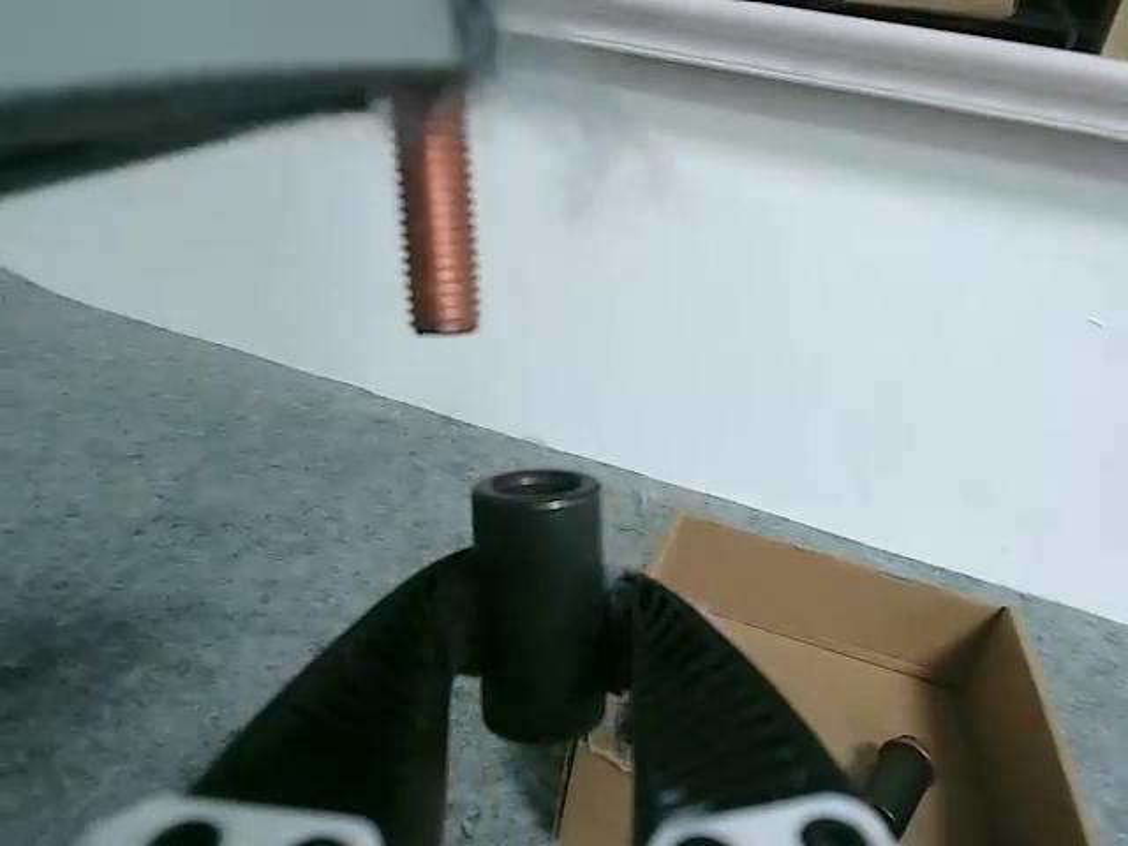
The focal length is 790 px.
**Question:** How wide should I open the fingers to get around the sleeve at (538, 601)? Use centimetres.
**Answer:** Best guess: 2 centimetres.

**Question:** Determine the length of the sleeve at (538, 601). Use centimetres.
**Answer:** Maybe 4 centimetres.

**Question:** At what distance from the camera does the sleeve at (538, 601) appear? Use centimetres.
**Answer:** I'd estimate 12 centimetres.

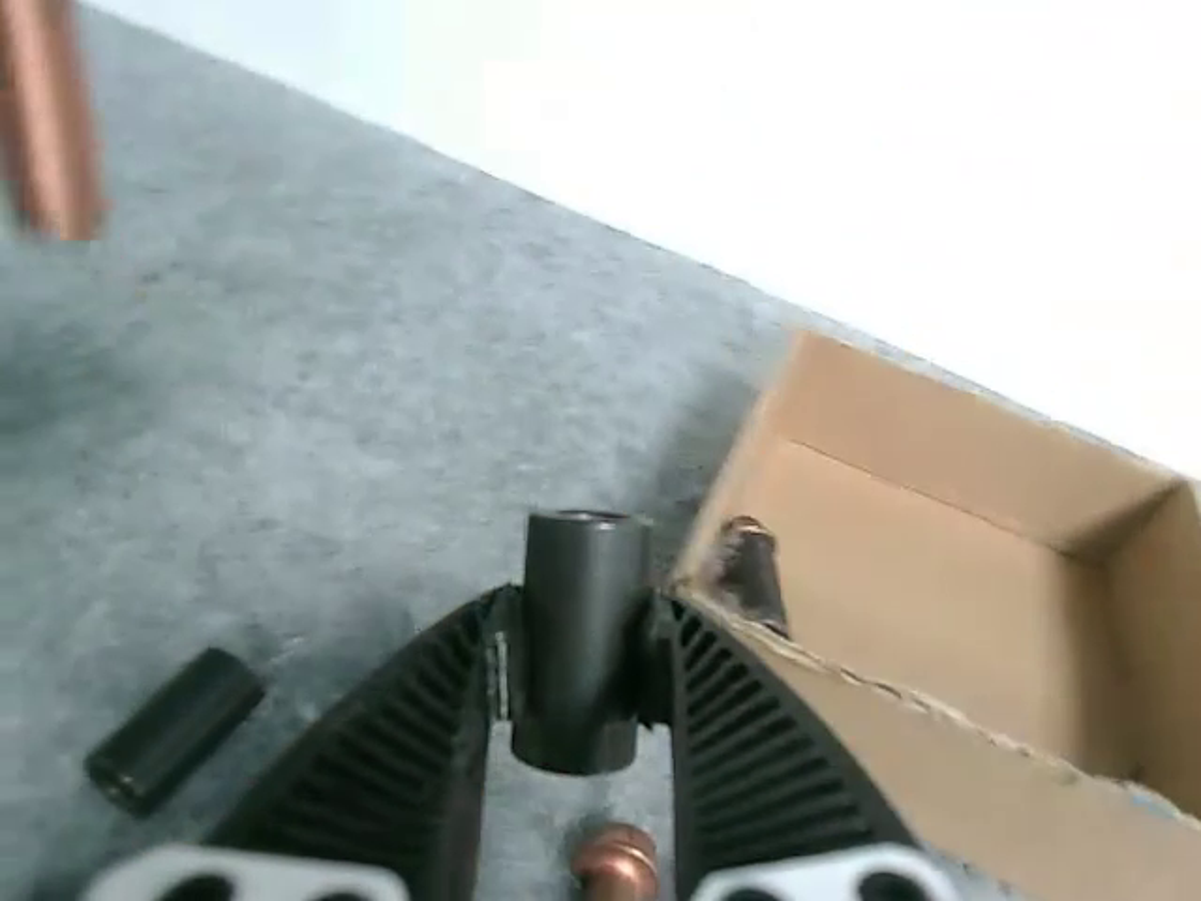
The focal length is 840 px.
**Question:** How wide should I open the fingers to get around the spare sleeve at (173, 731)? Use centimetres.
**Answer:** Best guess: 2 centimetres.

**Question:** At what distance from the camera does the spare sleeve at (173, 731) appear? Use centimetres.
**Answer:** I'd estimate 19 centimetres.

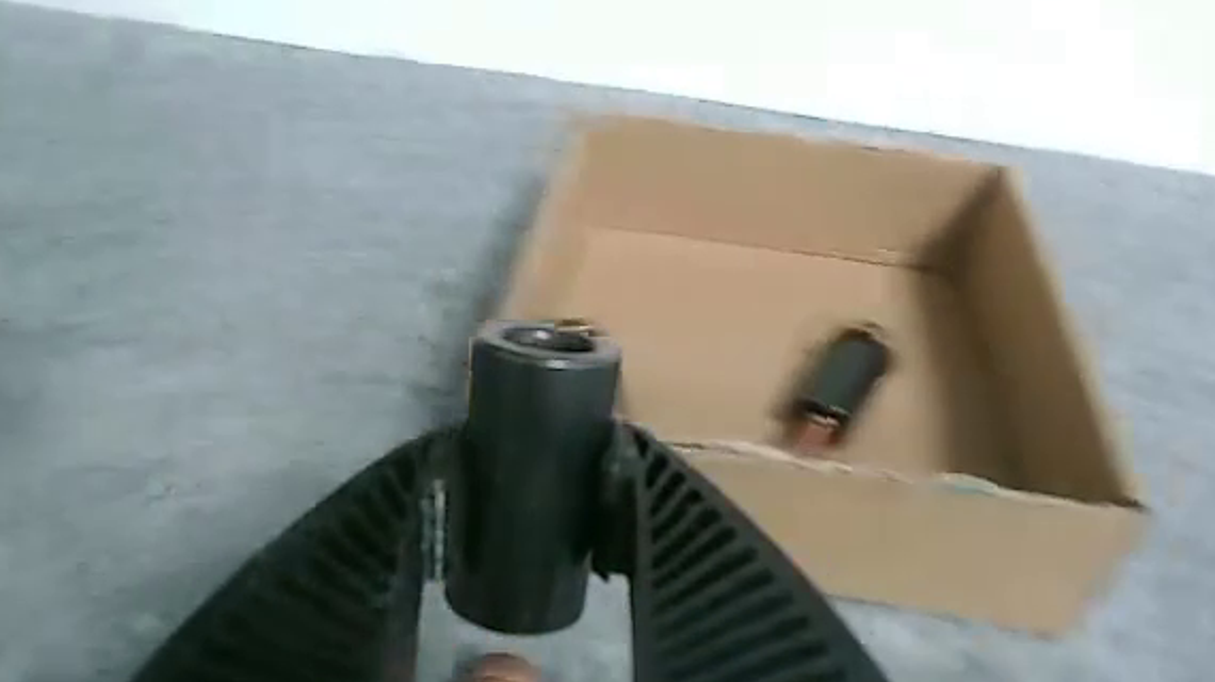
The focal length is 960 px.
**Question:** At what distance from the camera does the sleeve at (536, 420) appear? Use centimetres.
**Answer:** I'd estimate 12 centimetres.

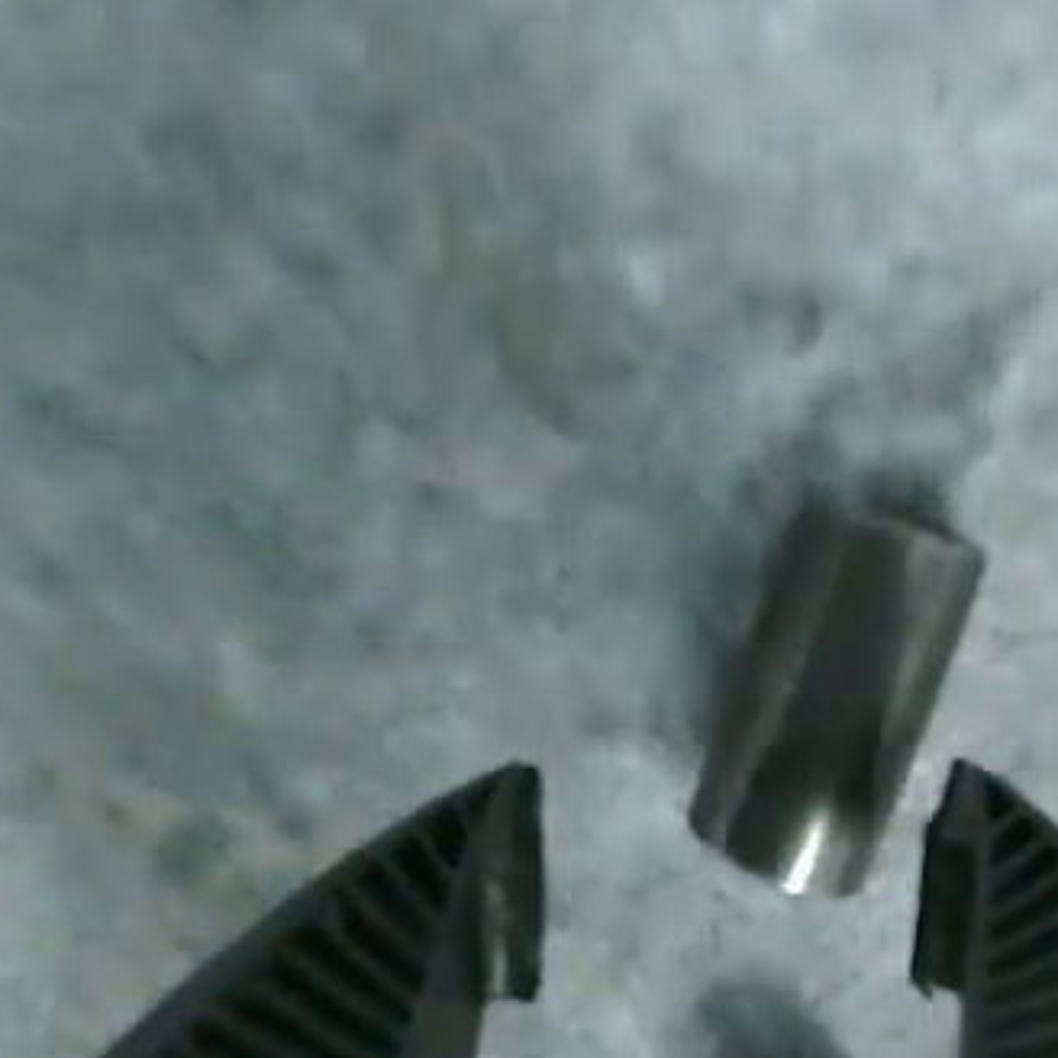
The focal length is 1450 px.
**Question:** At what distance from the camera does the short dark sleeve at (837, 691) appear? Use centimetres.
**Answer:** I'd estimate 14 centimetres.

